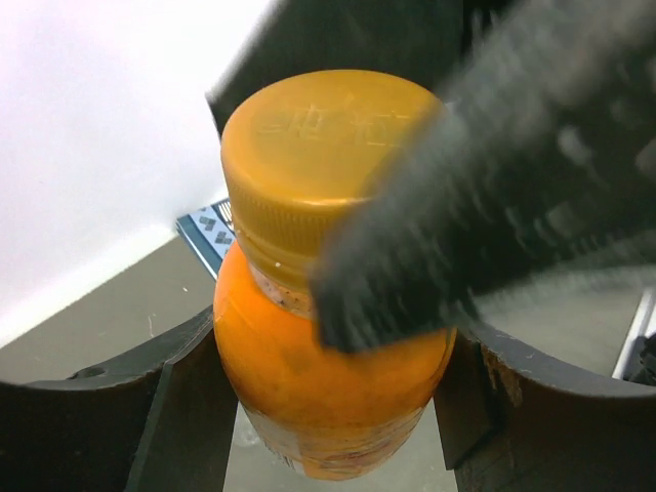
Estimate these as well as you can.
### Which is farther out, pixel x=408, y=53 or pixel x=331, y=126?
pixel x=408, y=53

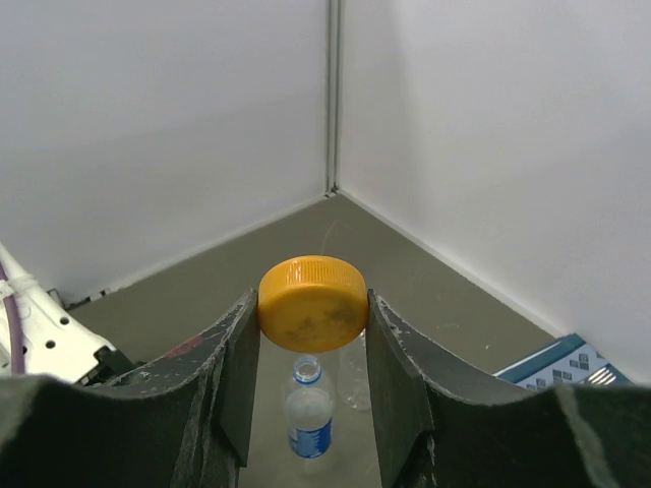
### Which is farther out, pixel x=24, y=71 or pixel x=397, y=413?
pixel x=24, y=71

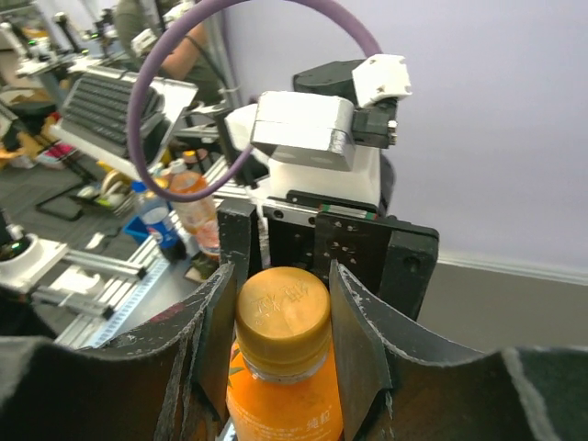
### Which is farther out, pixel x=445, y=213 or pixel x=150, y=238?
pixel x=150, y=238

